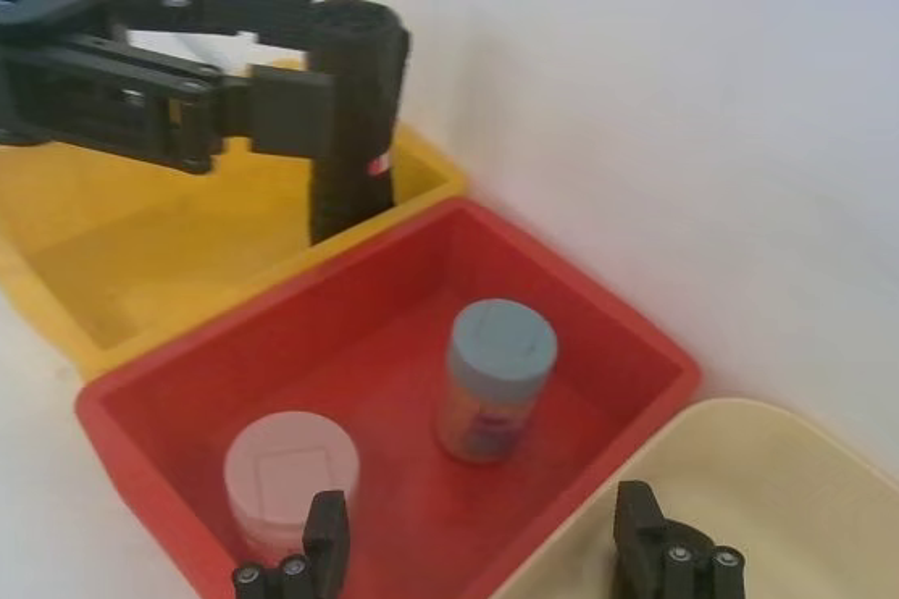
Q: Okay, the cream plastic tub at (857, 580) versus the pink round lid at (289, 456): which one's closer to the camera?
A: pink round lid
Q: Judging by the image, how wide do you think the grey-blue lid at (502, 354) is? (in millimeters) No need to be exact. Number only.
A: 48
Q: Please determine how far apart the cream plastic tub at (857, 580) and the grey-blue lid at (502, 354) are. (in millimeters) No need to be exact. Number only.
A: 214
Q: Tell me how far into the scene the grey-blue lid at (502, 354) sits, measured from the camera. (in millimeters) No need to be exact. Number only.
A: 289
